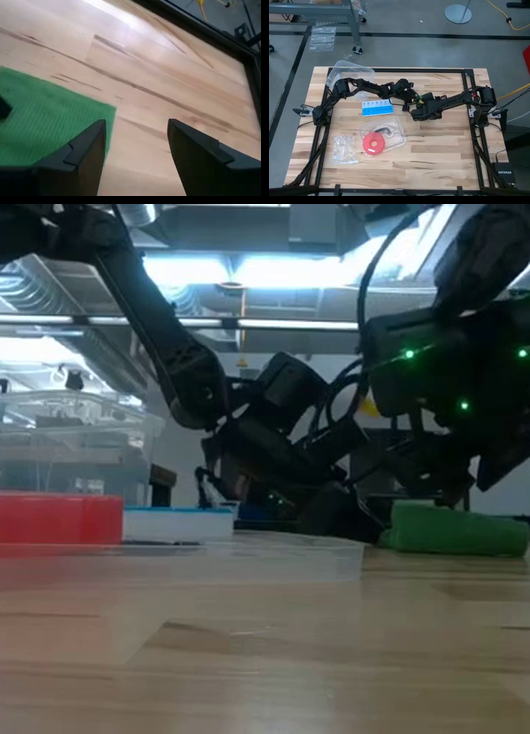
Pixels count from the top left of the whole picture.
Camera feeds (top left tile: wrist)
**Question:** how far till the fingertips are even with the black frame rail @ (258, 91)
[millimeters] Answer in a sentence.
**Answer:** Projected onto the approach axis, the distance from the fingertips to the black frame rail @ (258, 91) comes to 197 millimeters.

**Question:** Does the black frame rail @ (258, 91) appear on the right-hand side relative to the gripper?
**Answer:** yes

